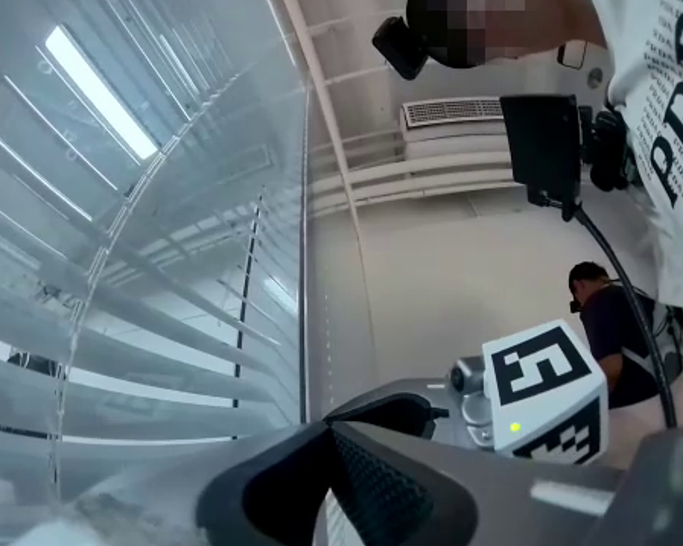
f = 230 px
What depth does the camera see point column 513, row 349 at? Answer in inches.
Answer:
5.4
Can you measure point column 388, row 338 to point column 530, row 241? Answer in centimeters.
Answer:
146.4
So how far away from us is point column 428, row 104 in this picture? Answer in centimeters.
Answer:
140.2
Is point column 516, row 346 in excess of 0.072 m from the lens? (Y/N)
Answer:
Y.
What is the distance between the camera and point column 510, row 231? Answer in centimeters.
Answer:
174.4
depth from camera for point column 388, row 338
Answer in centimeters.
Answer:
152.9
